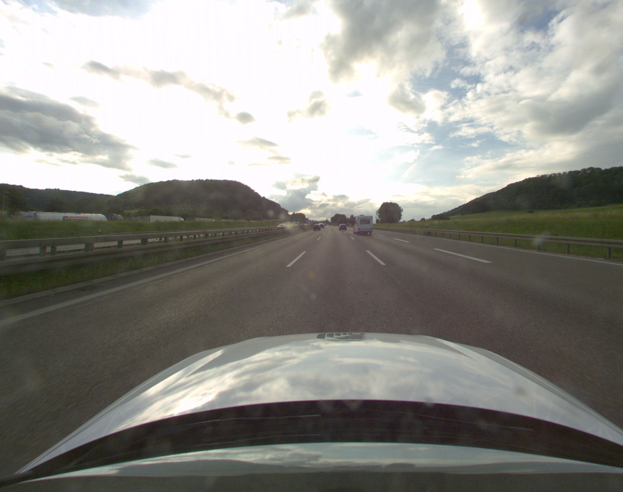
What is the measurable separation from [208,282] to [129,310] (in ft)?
8.62

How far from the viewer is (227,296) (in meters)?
6.55

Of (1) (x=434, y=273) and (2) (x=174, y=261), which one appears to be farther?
(2) (x=174, y=261)

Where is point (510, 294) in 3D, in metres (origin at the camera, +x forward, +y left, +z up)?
(5.71, -4.02, -0.97)

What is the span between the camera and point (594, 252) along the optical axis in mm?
12343

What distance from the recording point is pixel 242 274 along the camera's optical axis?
934 centimetres

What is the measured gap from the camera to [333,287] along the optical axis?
707cm

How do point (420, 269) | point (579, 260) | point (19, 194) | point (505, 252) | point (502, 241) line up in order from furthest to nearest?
point (19, 194) → point (502, 241) → point (505, 252) → point (579, 260) → point (420, 269)

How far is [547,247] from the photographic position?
15.3m

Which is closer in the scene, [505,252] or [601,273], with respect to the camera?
[601,273]

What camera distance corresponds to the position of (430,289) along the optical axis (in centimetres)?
640

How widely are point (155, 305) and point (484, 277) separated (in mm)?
7656

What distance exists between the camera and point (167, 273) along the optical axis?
397 inches

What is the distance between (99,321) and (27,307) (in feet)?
7.35

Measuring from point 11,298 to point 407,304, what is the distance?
7.98m

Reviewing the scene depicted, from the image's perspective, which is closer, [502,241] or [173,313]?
[173,313]

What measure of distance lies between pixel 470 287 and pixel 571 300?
1.80 m

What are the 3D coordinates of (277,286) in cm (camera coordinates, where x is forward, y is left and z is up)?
(744, 79, -94)

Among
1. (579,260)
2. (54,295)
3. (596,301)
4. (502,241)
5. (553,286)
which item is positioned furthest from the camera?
(502,241)

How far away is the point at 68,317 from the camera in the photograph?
5.53 m

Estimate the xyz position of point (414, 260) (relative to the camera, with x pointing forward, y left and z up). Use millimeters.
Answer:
(11291, -4073, -563)

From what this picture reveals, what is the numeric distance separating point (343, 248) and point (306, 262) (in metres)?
6.44

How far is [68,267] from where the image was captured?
8.89 metres
